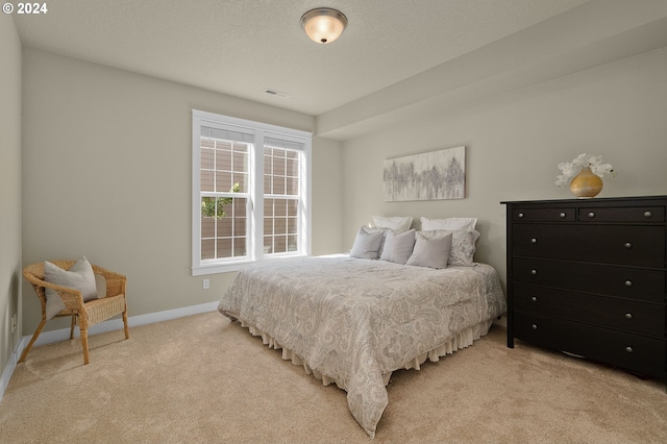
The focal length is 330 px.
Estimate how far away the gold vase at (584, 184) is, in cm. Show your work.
Opposite edges: (596, 174), (576, 197)
Real size ≈ 23.8 cm
Apparent size = sqrt((596 - 576)^2 + (197 - 174)^2) = 30 px
Distance from the camera = focal length * real size / apparent size = 330 * 23.8 / 30 = 261.8 cm
